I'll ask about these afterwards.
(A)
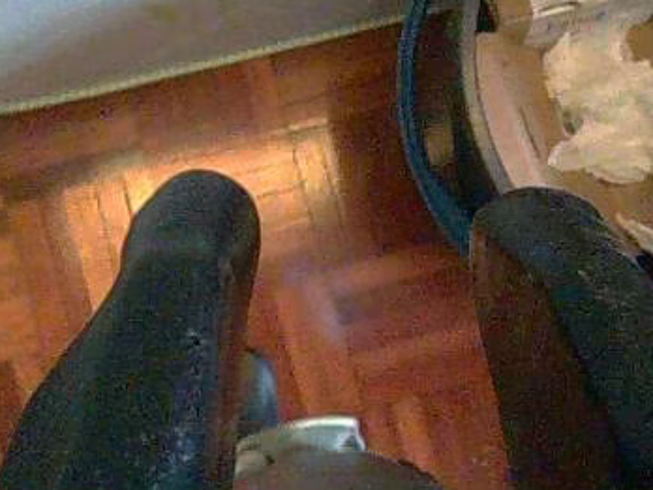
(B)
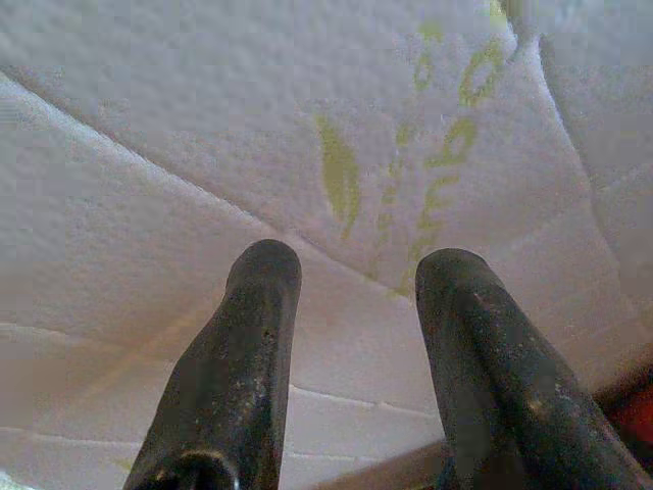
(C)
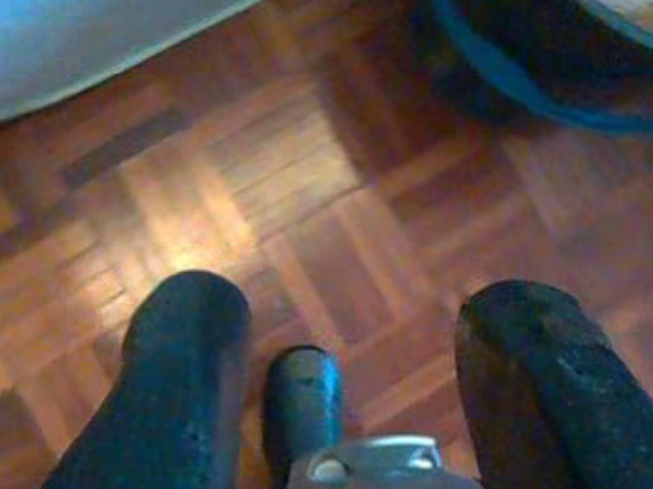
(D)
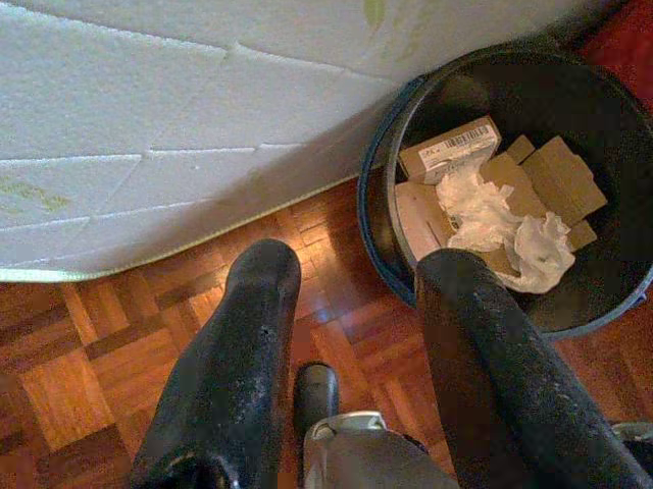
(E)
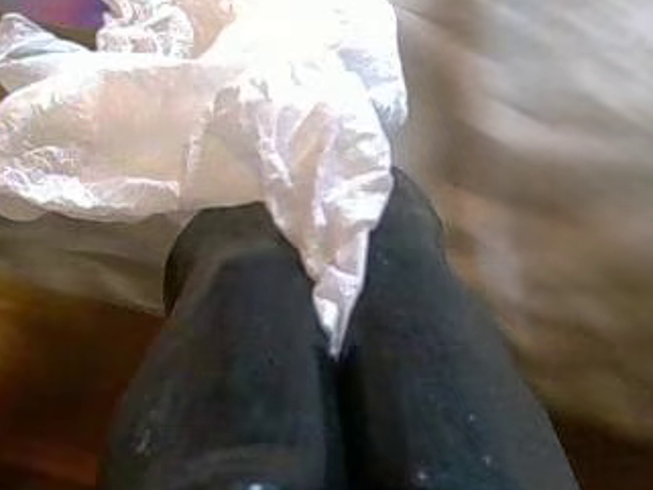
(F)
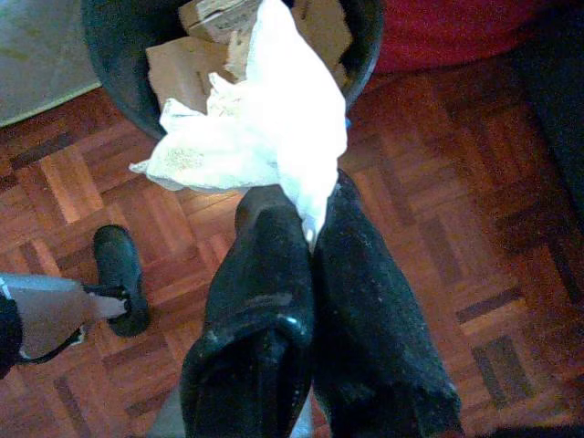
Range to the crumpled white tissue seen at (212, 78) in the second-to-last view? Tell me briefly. 8.8 cm or so.
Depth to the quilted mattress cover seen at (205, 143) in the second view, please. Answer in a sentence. Its depth is about 12.1 cm.
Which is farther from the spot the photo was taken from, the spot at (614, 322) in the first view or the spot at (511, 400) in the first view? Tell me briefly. The spot at (511, 400) in the first view.
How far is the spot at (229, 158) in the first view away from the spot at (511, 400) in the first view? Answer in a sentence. That's roughly 54.5 cm.
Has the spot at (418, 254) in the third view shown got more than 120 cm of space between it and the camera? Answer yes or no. no
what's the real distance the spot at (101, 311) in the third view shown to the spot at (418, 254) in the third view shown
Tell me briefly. Straight line: 28.6 cm.
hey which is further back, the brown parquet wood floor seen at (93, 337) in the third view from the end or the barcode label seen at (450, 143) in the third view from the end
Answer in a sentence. That's the brown parquet wood floor.
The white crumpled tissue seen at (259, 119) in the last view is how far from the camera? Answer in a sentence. Its depth is about 7.9 cm.
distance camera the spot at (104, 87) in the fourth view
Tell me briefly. Close to 19.9 cm.
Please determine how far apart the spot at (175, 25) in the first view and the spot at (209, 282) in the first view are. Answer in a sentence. The distance is about 46.1 cm.
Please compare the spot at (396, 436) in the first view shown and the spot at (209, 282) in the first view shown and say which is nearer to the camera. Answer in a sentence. The spot at (209, 282) in the first view shown is nearer.
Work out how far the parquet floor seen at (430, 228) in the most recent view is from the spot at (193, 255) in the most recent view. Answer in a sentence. It comes to 42.2 cm.
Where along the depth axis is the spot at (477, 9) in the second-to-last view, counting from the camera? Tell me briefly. Maybe 23.1 cm.
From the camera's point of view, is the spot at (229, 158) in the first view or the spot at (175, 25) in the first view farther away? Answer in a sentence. The spot at (229, 158) in the first view is the more distant one.
